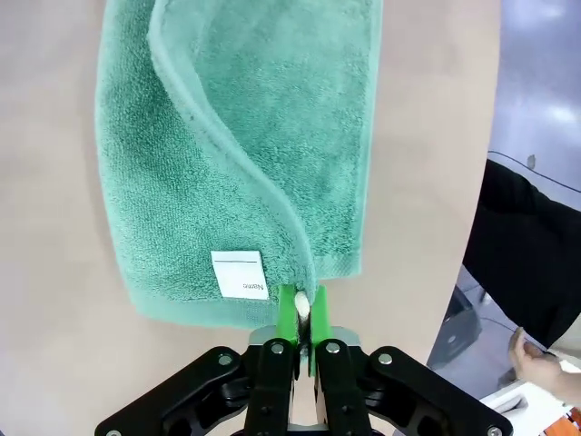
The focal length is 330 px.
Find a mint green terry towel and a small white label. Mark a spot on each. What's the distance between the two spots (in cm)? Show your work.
Mint green terry towel: pixel (234, 115), depth ≈ 19.6 cm
Small white label: pixel (239, 272), depth ≈ 20.9 cm
Offset across the image ≈ 9.9 cm
Depth offset = 20.9 - 19.6 = 1.3 cm
Distance = √(offset across the image² + depth offset²) = √(9.9² + 1.3²) = 10.0 cm
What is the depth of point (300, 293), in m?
0.134
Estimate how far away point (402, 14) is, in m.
0.192
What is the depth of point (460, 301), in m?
1.061
